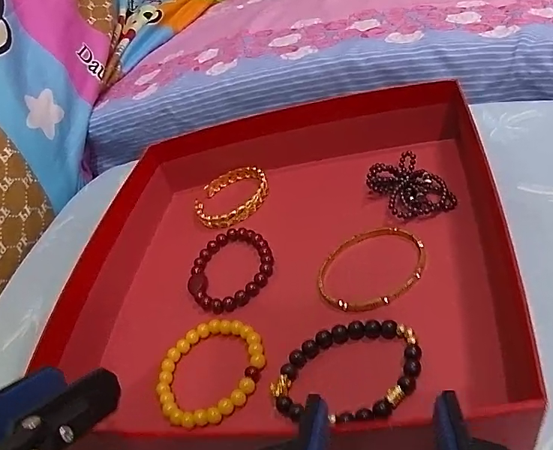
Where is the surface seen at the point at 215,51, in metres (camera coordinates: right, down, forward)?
(-0.083, -0.216, 0.553)

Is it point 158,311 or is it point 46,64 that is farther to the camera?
point 46,64

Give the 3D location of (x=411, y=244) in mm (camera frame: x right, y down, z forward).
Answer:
(74, 10, 250)

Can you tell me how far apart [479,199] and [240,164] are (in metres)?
0.188

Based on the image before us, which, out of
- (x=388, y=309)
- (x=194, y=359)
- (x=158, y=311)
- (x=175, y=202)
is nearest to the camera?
(x=388, y=309)

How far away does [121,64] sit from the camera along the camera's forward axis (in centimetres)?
63.3

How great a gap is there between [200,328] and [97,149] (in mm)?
394

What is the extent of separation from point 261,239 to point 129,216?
0.347 feet

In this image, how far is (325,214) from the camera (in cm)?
29.7

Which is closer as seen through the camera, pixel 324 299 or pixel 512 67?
pixel 324 299

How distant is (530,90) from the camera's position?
34.8 centimetres

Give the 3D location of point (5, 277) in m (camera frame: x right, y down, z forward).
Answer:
(-0.280, 0.040, 0.415)

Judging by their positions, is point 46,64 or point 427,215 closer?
point 427,215

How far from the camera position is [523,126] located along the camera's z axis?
301 mm

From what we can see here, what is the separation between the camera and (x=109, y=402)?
16.3 cm

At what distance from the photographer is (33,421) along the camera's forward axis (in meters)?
0.123

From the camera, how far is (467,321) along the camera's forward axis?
19.9cm

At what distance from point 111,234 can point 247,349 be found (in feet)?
0.441

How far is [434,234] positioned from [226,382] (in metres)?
0.138

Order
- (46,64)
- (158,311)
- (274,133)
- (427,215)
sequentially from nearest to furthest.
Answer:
(427,215) < (158,311) < (274,133) < (46,64)

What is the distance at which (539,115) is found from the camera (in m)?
0.307

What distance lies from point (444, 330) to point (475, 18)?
1.181ft

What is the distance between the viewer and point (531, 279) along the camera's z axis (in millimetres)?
203
